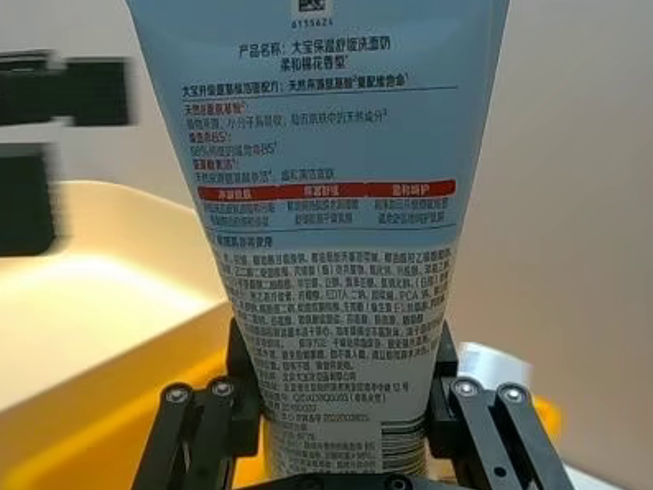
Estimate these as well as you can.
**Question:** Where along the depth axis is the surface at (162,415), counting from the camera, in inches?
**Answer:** It's 5.8in away.

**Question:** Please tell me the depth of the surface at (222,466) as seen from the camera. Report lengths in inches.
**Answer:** About 5.4in from the camera.

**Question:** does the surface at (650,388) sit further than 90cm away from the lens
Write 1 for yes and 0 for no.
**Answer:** 0

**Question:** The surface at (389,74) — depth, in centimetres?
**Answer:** I'd say 10.1cm.

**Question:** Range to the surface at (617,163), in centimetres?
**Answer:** Looks like 39.7cm.

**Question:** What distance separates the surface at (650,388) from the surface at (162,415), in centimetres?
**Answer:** Just about 36.9cm.

